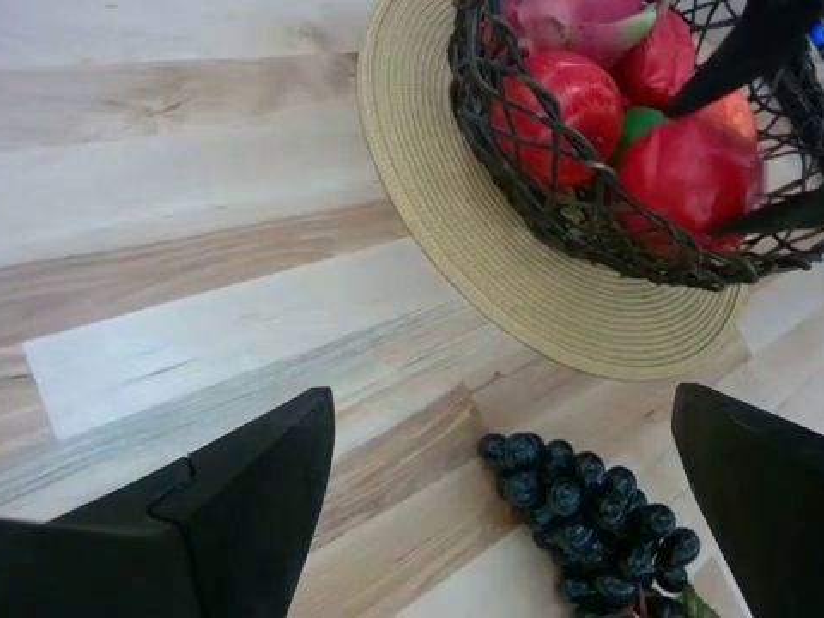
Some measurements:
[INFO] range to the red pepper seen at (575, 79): 32 cm
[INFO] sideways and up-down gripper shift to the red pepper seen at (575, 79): 6 cm to the right, then 7 cm up
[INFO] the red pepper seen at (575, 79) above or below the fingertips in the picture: above
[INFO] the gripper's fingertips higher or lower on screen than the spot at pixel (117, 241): lower
